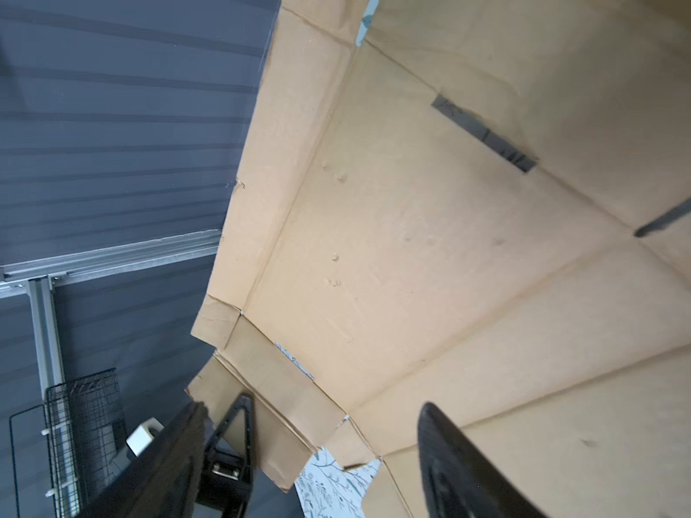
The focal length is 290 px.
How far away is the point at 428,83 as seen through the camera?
0.138 meters

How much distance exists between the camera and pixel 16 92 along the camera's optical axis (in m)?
0.265

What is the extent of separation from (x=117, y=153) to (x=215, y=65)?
0.194 meters

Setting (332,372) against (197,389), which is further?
(197,389)

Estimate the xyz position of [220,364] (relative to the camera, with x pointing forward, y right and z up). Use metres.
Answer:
(0.321, -0.144, -0.114)

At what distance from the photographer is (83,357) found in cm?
52.4

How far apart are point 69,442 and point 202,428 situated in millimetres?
637

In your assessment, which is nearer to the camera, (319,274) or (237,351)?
(319,274)

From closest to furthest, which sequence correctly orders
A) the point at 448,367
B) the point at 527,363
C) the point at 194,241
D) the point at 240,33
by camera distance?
the point at 527,363
the point at 448,367
the point at 240,33
the point at 194,241

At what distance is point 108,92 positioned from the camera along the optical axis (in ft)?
1.023

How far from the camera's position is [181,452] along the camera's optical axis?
69 mm

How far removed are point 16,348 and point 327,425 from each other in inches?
24.07

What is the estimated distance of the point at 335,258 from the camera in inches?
8.45

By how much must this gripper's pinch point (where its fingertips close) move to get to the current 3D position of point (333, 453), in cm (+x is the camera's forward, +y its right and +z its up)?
(25.0, -0.4, -16.4)

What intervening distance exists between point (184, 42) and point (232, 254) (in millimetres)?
248

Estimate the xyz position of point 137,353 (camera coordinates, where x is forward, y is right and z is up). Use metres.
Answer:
(0.574, -0.444, -0.190)

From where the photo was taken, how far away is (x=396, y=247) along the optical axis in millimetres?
188

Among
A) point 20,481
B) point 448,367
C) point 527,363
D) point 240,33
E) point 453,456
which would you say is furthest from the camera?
point 20,481

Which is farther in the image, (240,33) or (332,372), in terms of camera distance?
(240,33)

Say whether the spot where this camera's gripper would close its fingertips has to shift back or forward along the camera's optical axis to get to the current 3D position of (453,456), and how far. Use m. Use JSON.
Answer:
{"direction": "back", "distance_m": 0.017}

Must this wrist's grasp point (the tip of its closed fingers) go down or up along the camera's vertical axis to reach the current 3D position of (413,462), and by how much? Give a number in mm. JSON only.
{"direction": "down", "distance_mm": 117}

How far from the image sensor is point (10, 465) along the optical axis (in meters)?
0.425

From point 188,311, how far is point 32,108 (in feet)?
1.526

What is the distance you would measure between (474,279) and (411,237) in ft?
0.134

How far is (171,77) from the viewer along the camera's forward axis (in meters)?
0.335

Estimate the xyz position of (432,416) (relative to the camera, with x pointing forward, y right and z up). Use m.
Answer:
(0.091, 0.025, -0.044)

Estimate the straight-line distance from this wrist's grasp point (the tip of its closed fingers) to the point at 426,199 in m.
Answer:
0.119
